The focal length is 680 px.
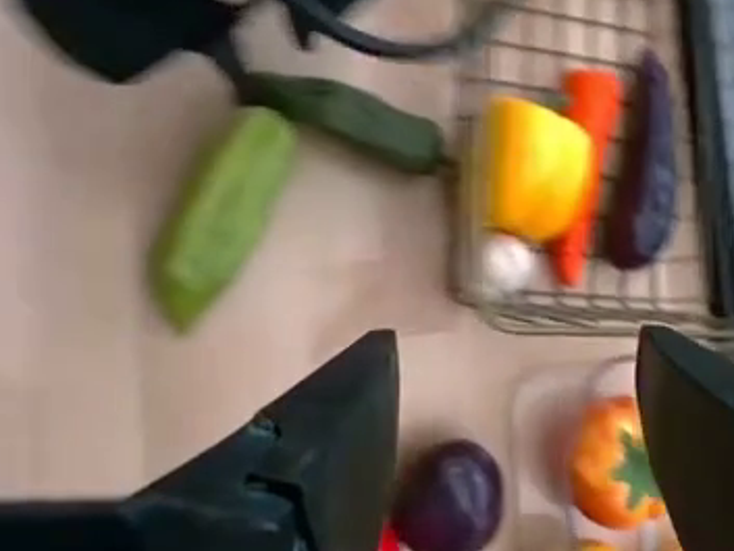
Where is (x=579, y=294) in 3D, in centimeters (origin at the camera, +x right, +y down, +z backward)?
(14.5, 1.3, -44.9)

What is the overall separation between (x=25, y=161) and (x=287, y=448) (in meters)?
0.369

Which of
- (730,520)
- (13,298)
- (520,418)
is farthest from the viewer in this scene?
(520,418)

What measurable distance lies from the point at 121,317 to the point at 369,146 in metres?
0.167

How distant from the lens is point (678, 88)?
484 millimetres

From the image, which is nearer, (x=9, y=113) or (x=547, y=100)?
(x=9, y=113)

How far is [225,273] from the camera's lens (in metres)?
0.364

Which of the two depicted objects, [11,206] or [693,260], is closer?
[11,206]

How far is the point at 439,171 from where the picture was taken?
43.7 cm

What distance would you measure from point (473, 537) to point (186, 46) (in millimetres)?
283

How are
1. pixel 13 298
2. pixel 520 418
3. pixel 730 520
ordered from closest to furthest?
pixel 730 520 → pixel 13 298 → pixel 520 418

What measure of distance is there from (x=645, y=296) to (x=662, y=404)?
403mm

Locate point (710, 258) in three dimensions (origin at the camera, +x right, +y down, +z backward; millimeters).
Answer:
(255, -12, -477)

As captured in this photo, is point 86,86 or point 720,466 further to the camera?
point 86,86

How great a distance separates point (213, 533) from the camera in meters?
0.046

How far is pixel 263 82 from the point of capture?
16.02 inches

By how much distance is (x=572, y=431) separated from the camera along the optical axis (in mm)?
440

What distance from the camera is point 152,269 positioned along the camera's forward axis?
15.49 inches

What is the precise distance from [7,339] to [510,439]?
0.961ft

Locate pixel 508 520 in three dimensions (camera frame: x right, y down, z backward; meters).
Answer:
(0.090, 0.156, -0.425)

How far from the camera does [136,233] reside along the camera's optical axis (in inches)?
15.50

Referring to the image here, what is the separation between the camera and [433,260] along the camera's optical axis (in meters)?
0.431

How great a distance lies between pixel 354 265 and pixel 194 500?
1.184 ft
